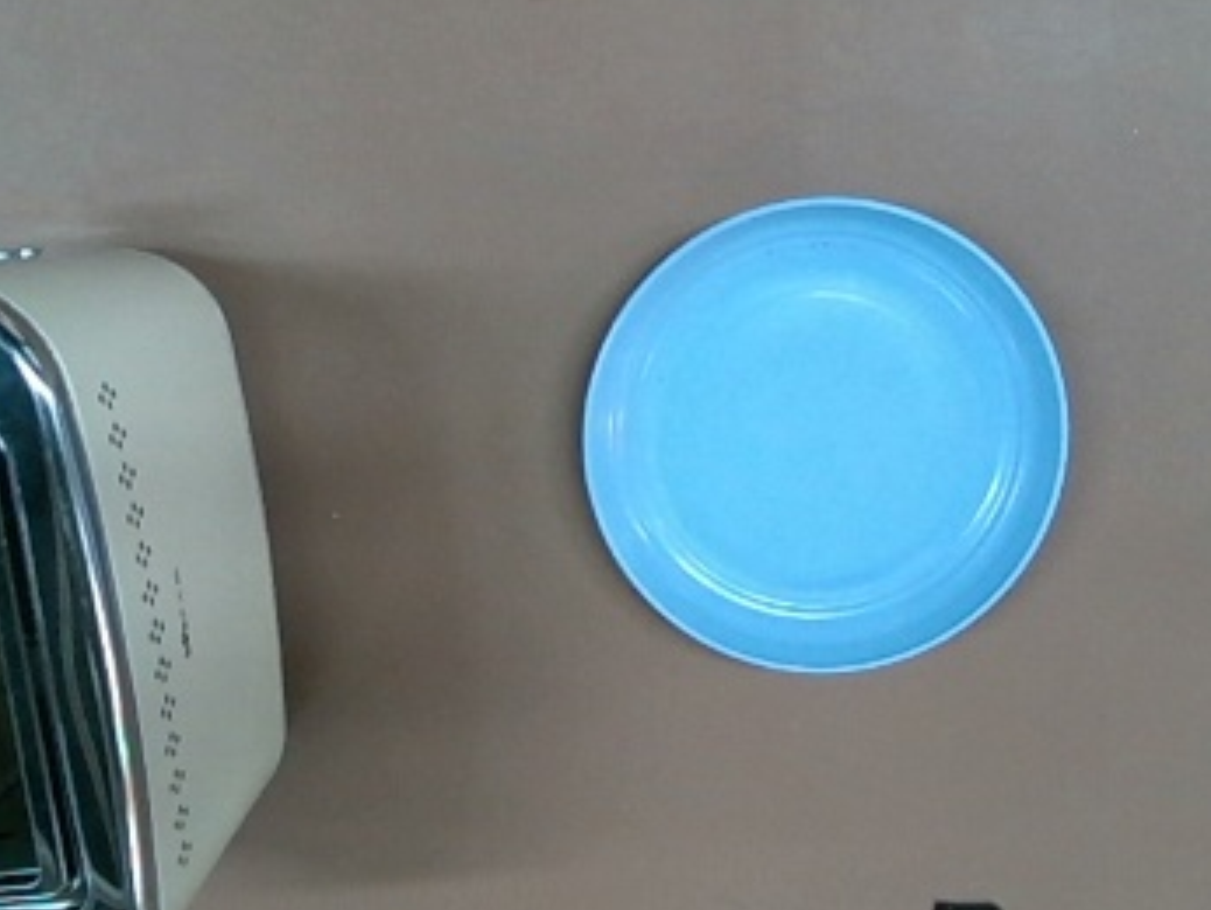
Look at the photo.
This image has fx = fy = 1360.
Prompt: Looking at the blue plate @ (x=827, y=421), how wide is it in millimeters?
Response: It measures about 198 millimetres.

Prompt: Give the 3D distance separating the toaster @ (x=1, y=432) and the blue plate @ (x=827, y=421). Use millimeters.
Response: Approximately 320 millimetres.

